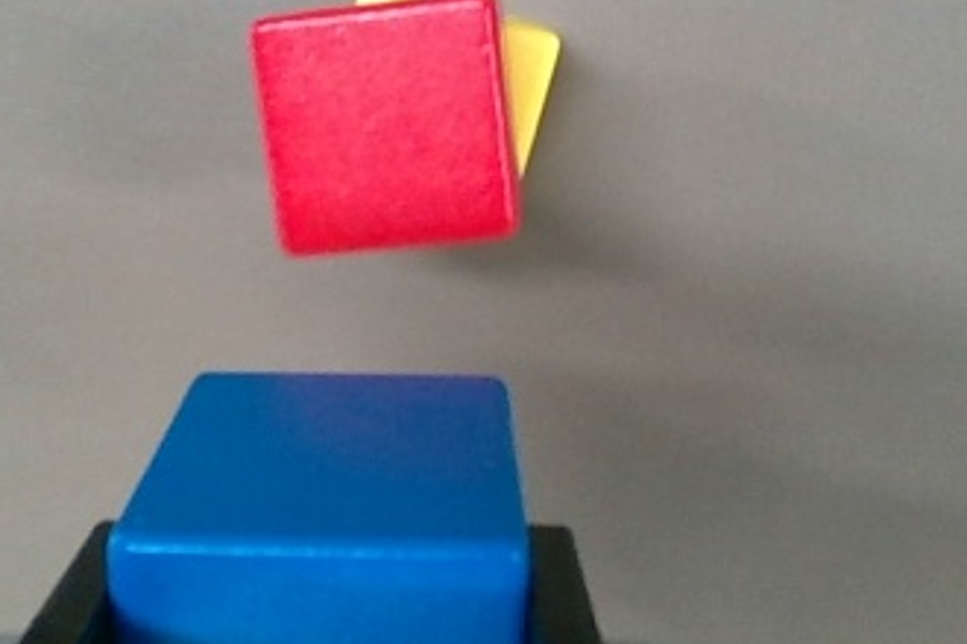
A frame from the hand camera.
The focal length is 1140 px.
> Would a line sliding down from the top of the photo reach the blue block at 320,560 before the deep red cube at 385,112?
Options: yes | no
no
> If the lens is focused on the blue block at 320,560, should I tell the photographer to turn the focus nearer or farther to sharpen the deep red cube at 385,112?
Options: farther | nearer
farther
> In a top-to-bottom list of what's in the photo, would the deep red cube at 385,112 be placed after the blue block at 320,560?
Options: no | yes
no
